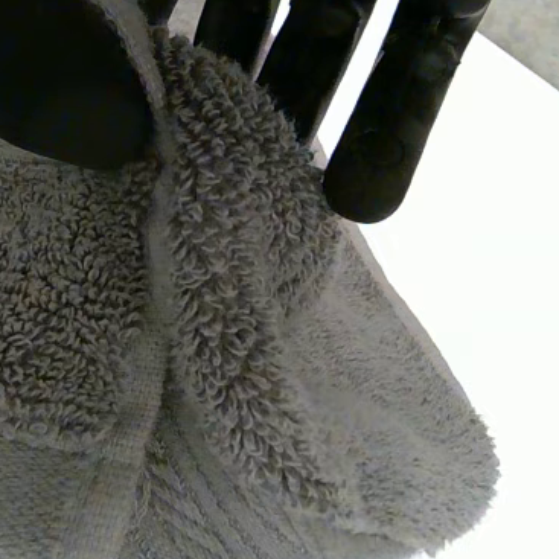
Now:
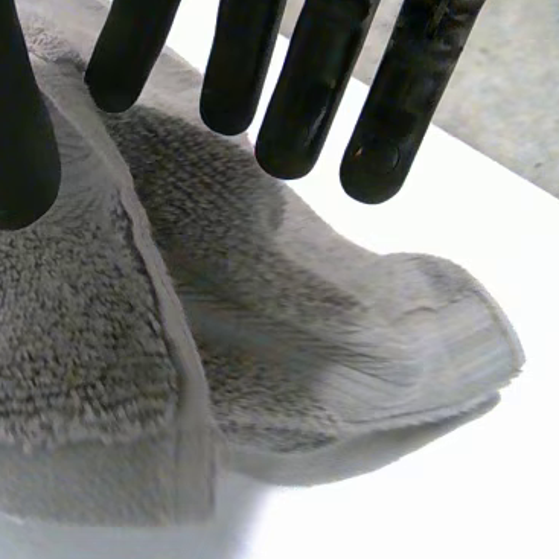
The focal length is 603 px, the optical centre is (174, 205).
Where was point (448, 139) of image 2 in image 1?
[501, 54]
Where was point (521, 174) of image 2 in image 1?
out of view
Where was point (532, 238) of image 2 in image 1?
out of view
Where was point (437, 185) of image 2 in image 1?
[482, 100]
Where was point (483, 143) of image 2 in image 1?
[537, 62]
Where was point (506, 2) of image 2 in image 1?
out of view
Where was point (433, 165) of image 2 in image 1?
[480, 79]
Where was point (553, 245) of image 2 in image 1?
out of view
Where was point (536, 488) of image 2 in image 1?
[529, 389]
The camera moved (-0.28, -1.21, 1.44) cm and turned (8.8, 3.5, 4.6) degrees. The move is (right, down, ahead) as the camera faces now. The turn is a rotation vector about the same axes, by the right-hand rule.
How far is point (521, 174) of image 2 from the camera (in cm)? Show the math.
In image 1: out of view, so can't triangulate
Estimated depth: about 59.8 cm
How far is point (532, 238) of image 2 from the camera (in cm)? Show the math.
In image 1: out of view, so can't triangulate
Estimated depth: about 53.0 cm
